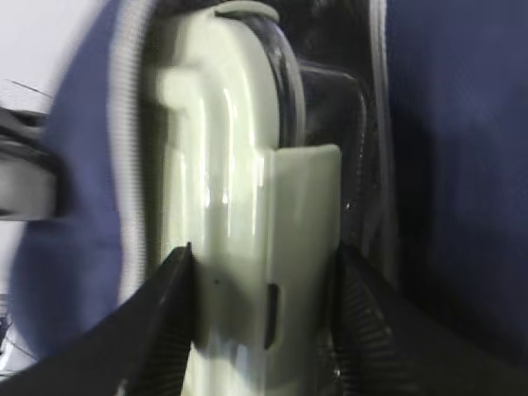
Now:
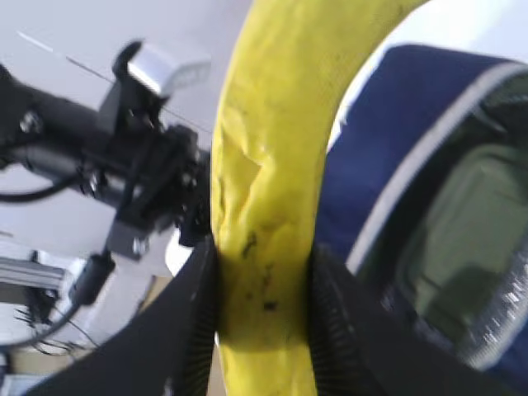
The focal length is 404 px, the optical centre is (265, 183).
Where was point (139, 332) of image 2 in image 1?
on the gripper
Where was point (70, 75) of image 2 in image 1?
out of view
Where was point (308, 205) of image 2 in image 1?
moved
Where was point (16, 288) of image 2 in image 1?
out of view
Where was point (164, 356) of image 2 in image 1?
on the gripper
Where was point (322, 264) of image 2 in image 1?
on the gripper
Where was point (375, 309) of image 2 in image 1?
on the gripper
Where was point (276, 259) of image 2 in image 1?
moved
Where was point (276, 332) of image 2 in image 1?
moved
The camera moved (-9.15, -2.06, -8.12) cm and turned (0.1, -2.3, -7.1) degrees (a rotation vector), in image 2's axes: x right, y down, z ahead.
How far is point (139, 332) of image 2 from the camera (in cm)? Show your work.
In image 1: it moves with the camera, so can't triangulate
Depth ≈ 7.4 cm
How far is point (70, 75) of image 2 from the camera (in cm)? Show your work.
In image 1: out of view, so can't triangulate
Depth ≈ 83.3 cm
